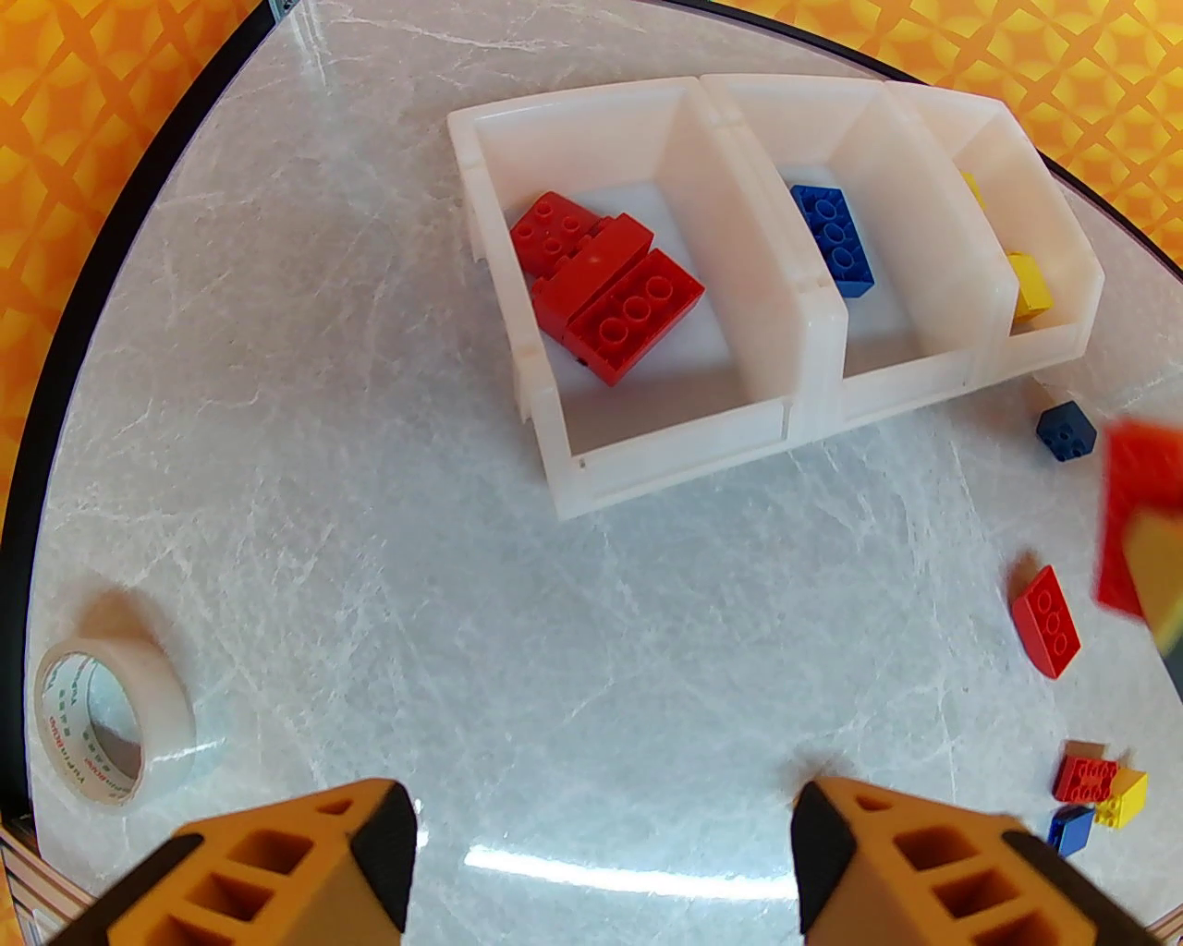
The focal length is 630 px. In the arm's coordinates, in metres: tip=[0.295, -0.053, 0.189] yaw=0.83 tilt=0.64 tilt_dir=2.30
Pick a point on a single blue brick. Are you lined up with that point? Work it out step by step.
Single blue brick: pixel (835, 241)
Spot straight below the gripper: (526, 664)
Offset right in the picture ≈ 0.165 m
Offset up in the picture ≈ 0.217 m
Picture right, in the arm's axes = (cos(yaw), sin(yaw)) = (cos(0.83), sin(0.83)) = (0.675, 0.738)
Picture up, in the arm's axes = (-sin(yaw), cos(yaw)) = (-0.738, 0.675)
Move = offset right × picture right + offset up × picture up = 0.165 × (0.675, 0.738) + 0.217 × (-0.738, 0.675) = (-0.049, 0.268) m
Target = tip + move = (0.295, -0.053) + (-0.049, 0.268) = (0.246, 0.215) m
Length of the move = √((-0.049)² + 0.268²) = 0.272 m
Lined up (within 0.02 m)? 0.272 ≥ 0.02, so no
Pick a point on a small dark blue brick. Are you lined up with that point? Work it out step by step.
Small dark blue brick: pixel (1067, 430)
Spot straight below the gripper: (526, 664)
Offset right in the picture ≈ 0.325 m
Offset up in the picture ≈ 0.116 m
Picture right, in the arm's axes = (cos(yaw), sin(yaw)) = (cos(0.83), sin(0.83)) = (0.675, 0.738)
Picture up, in the arm's axes = (-sin(yaw), cos(yaw)) = (-0.738, 0.675)
Move = offset right × picture right + offset up × picture up = 0.325 × (0.675, 0.738) + 0.116 × (-0.738, 0.675) = (0.134, 0.318) m
Target = tip + move = (0.295, -0.053) + (0.134, 0.318) = (0.429, 0.265) m
Length of the move = √(0.134² + 0.318²) = 0.345 m
Lined up (within 0.02 m)? 0.345 ≥ 0.02, so no
